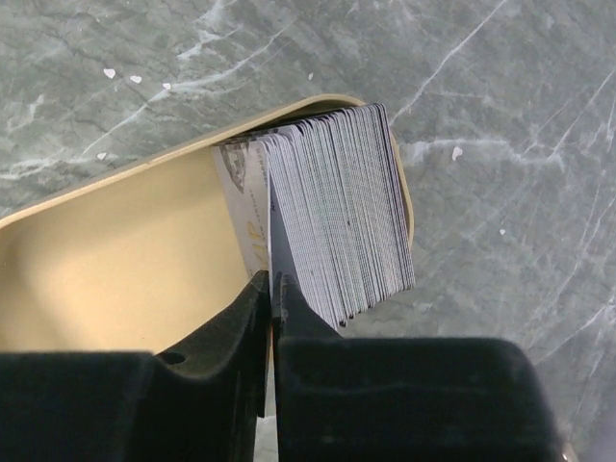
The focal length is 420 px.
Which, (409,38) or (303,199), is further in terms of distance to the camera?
(409,38)

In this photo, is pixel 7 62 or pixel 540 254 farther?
pixel 540 254

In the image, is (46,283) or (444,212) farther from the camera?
(444,212)

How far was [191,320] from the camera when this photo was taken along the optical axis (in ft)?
0.67

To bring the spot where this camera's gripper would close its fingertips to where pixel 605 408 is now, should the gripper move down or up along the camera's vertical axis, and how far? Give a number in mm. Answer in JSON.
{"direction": "down", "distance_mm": 162}

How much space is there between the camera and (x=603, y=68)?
33.5cm

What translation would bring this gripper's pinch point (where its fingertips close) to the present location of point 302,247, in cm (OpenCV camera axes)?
(1.0, -1.1, 1.4)

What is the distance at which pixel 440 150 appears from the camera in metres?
0.27

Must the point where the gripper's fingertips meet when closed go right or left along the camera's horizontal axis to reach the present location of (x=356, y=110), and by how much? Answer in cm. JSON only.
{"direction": "right", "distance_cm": 3.1}

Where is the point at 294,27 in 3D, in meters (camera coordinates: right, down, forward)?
(-0.007, -0.103, 0.210)

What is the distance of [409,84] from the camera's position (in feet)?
0.82

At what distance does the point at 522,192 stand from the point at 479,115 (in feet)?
0.24

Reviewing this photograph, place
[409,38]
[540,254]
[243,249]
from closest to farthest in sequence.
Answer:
[243,249] < [409,38] < [540,254]

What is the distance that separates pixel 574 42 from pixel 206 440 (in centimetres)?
37.3

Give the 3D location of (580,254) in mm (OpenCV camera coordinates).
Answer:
(233, 20, 365)

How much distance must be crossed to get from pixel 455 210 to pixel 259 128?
157mm

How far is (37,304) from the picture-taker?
171 millimetres

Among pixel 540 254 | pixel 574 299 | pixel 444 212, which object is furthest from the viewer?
pixel 574 299

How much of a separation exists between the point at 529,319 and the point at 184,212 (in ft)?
0.96

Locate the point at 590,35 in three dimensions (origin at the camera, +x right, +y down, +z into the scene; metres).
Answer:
(0.213, -0.148, 0.321)

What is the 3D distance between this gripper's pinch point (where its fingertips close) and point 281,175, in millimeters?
39

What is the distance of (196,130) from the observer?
7.71 inches

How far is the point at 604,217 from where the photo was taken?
37.3 cm

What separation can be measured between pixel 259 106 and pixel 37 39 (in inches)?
3.84

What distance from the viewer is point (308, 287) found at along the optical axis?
167mm

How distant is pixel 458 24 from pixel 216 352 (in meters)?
0.26

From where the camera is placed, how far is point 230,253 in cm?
20.9
